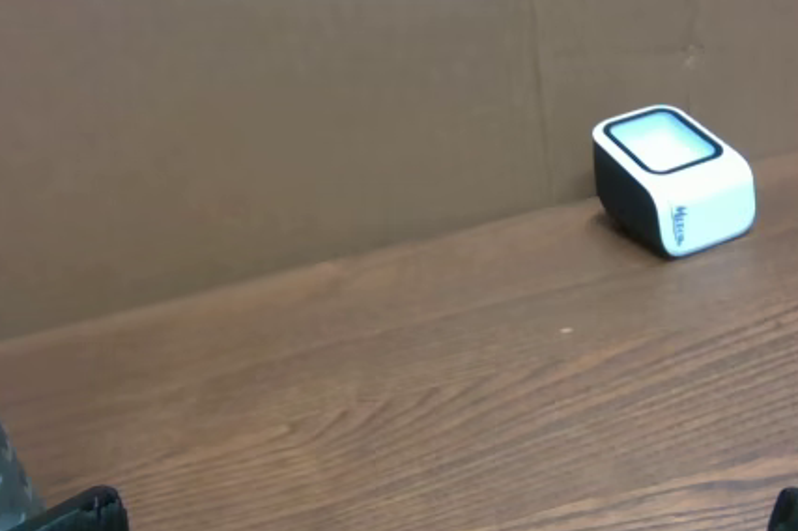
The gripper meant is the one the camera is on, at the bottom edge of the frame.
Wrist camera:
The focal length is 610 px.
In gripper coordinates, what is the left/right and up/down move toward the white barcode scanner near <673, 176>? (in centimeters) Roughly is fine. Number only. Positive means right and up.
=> (18, -4)
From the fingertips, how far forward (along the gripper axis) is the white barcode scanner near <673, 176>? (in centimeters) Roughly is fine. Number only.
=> 39
